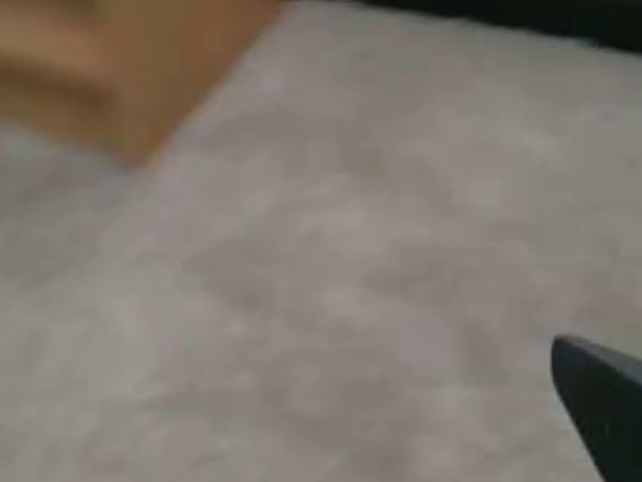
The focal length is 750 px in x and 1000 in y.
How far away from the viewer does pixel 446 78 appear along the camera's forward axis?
0.715 m

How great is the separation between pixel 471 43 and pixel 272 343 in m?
0.385

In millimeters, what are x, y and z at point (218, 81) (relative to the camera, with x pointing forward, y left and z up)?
(712, 99, 113)

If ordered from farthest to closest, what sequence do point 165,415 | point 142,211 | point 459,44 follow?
point 459,44
point 142,211
point 165,415

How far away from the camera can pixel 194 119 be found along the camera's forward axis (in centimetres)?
66.6

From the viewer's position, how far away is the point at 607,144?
25.17 inches

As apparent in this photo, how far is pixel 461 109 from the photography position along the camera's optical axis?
2.221ft

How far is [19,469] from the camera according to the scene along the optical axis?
15.78 inches

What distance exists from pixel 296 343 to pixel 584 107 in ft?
1.112

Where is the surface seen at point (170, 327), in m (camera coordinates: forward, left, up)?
(0.484, 0.100, -0.042)

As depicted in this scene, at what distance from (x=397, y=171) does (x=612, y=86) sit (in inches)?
8.78

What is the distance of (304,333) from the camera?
1.587 ft

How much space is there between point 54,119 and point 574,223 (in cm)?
42.2

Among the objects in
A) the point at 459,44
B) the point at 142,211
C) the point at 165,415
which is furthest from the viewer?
the point at 459,44

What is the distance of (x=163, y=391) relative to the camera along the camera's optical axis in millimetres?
445

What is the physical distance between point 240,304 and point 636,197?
0.989ft

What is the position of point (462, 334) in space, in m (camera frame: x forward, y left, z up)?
(0.486, -0.086, -0.044)

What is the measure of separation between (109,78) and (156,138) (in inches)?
2.47

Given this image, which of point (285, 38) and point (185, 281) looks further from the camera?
point (285, 38)

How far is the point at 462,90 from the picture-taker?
27.46 inches

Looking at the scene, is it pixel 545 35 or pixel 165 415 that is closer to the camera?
pixel 165 415

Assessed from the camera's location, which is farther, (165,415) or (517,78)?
(517,78)

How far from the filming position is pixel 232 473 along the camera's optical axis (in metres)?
0.407
